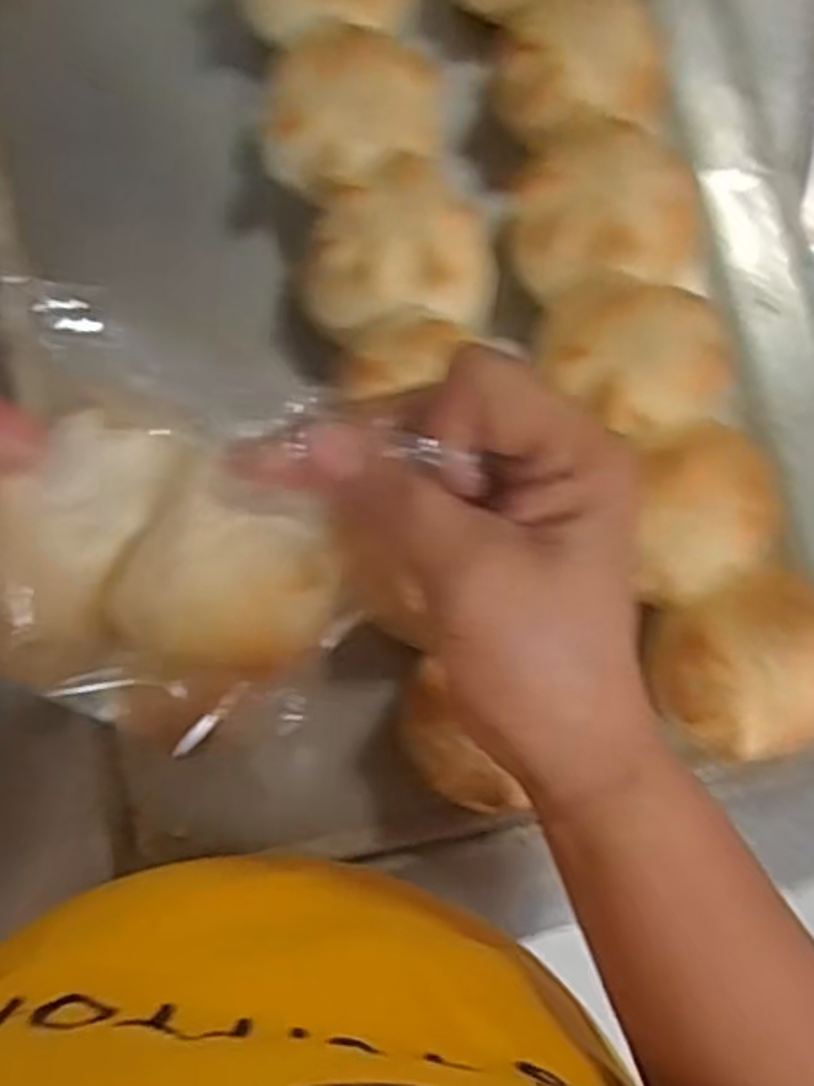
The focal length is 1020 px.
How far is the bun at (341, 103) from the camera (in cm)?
45.3
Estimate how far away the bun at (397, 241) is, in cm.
44.9
